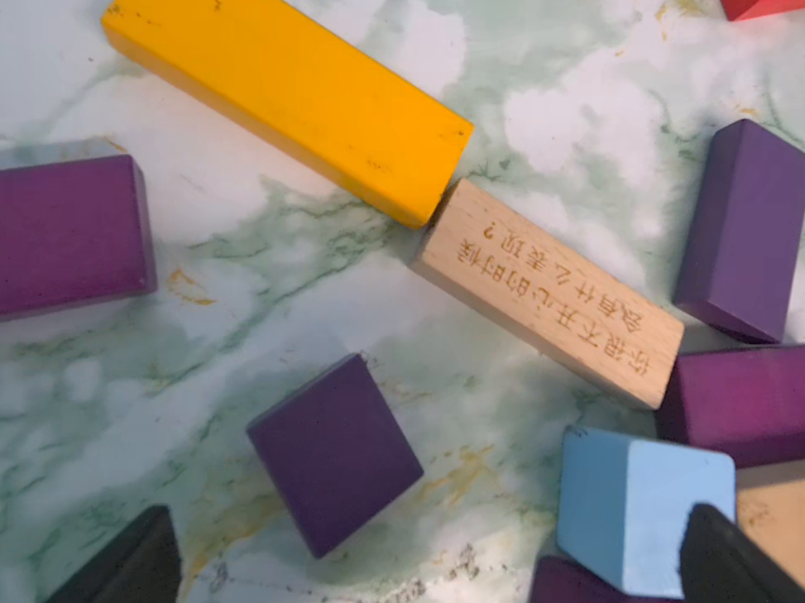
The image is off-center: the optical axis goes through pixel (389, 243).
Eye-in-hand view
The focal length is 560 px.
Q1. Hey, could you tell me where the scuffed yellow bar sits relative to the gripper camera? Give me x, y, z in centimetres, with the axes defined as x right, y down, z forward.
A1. -3.3, -3.4, 14.0

